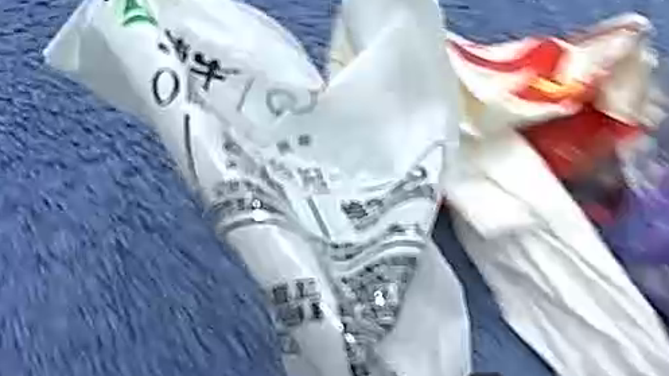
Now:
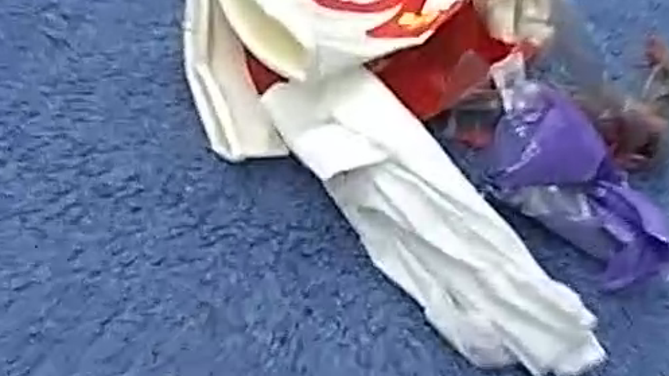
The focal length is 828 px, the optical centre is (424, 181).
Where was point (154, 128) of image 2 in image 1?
hidden
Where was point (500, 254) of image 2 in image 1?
[639, 328]
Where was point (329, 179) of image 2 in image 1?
[477, 236]
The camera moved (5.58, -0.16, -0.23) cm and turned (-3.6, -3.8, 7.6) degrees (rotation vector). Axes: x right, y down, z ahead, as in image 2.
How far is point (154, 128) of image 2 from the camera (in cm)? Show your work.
Match in image 1: hidden, so can't triangulate
Depth by eye ~ 22.9 cm
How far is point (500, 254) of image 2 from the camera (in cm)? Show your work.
Match in image 1: (639, 328)
Lens distortion: too large to triangulate
Depth by eye ~ 21.8 cm
